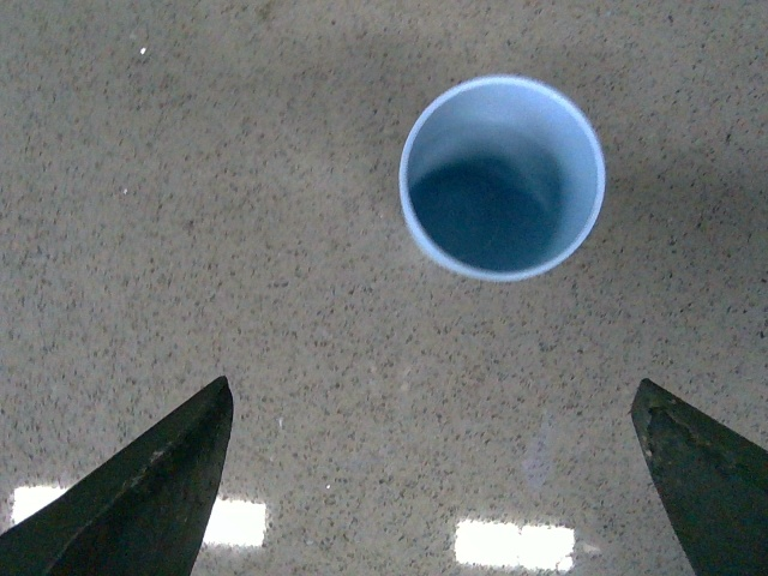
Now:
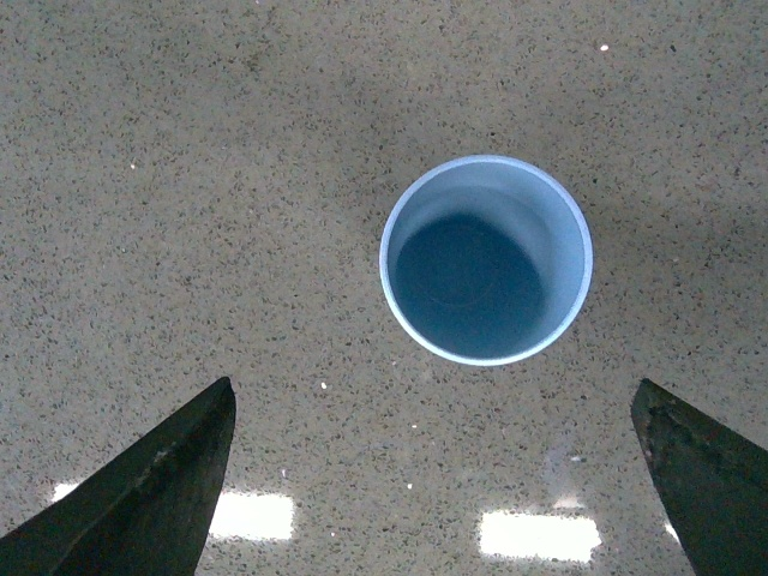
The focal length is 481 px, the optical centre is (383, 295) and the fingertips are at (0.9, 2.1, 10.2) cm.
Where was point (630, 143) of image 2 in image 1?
[629, 106]
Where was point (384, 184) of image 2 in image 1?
[392, 135]
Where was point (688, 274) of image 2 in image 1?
[681, 233]
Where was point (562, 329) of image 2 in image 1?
[563, 256]
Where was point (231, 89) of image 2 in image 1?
[242, 36]
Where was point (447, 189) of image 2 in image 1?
[457, 122]
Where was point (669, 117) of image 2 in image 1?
[666, 82]
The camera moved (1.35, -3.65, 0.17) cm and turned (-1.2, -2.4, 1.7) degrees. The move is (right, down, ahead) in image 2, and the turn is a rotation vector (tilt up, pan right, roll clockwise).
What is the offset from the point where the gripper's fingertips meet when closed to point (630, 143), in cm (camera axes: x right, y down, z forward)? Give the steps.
Match in image 1: (629, 106)
Lens distortion: small
Corrected for the turn = (629, 106) rotated by (1.2, 2.4, -1.7) degrees = (651, 82)
Disparity in y = 82 − 143 = -61 px
Pixels from centre = 82 − 295 = -213 px
Depth = (focal length × move down − pixels from centre × move ahead) / disparity = (481 × (-3.65) − (-213) × 0.17) / (-61) = (-1755.65 − (-36.21)) / (-61) = -1719.44 / (-61) = 28.2 cm
Right of the camera = (x − centre x) × depth / focal length = (630 − 383) × 28.2 / 481 = 14.5 cm
Down from the camera = (y − centre y) × depth / focal length = (143 − 295) × 28.2 / 481 = -8.9 cm
From the fingertips = (right, down, depth) − fingertips = (14.5, -8.9, 28.2) − (0.9, 2.1, 10.2) = (13.6, -11.0, 18.0) cm
Would the fingertips close on that exact spot? no
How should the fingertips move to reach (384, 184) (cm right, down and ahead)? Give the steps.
Match in image 1: (392, 135)
Lens distortion: small
Corrected for the turn = (392, 135) rotated by (1.2, 2.4, -1.7) degrees = (407, 123)
Disparity in y = 123 − 184 = -61 px
Pixels from centre = 123 − 295 = -172 px
Depth = (focal length × move down − pixels from centre × move ahead) / disparity = (481 × (-3.65) − (-172) × 0.17) / (-61) = (-1755.65 − (-29.24)) / (-61) = -1726.41 / (-61) = 28.3 cm
Right of the camera = (x − centre x) × depth / focal length = (384 − 383) × 28.3 / 481 = 0.1 cm
Down from the camera = (y − centre y) × depth / focal length = (184 − 295) × 28.3 / 481 = -6.5 cm
From the fingertips = (right, down, depth) − fingertips = (0.1, -6.5, 28.3) − (0.9, 2.1, 10.2) = (-0.8, -8.6, 18.1) cm
Would the fingertips close on that exact spot? no
